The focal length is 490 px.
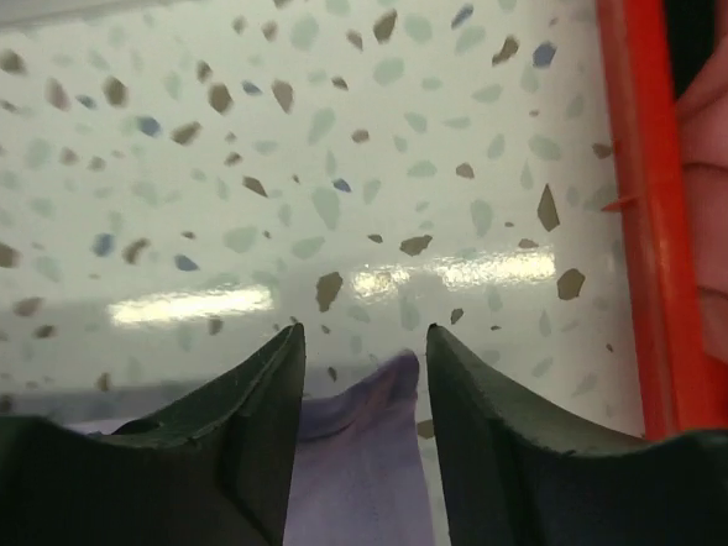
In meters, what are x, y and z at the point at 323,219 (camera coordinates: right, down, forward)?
(-0.025, -0.032, 0.296)

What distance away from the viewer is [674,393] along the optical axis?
0.645 feet

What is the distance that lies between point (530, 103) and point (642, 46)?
83mm

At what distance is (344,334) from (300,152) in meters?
0.114

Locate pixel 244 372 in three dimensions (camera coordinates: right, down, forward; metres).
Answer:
(-0.026, 0.021, 0.105)

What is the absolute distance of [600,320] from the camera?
0.901 feet

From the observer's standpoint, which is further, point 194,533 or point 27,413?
point 27,413

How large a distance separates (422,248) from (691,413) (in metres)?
0.154

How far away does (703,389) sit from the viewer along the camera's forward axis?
193 millimetres

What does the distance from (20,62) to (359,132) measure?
0.766 feet

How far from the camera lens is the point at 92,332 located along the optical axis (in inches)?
12.18

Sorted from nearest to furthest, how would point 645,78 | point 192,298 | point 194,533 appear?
point 194,533 < point 645,78 < point 192,298

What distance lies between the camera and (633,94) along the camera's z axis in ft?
0.682

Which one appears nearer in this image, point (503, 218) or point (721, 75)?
point (721, 75)

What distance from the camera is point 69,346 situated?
31.1 cm

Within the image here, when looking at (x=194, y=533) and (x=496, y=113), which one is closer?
(x=194, y=533)

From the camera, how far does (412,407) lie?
28.4 centimetres

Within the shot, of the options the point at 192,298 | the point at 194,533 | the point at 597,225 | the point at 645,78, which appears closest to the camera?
the point at 194,533

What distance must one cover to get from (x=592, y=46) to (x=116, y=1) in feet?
0.983

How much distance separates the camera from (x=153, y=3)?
31.4cm

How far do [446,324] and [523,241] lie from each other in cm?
6.5

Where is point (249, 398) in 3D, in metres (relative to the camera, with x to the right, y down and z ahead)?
(-0.021, 0.023, 0.089)

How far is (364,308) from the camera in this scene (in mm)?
290
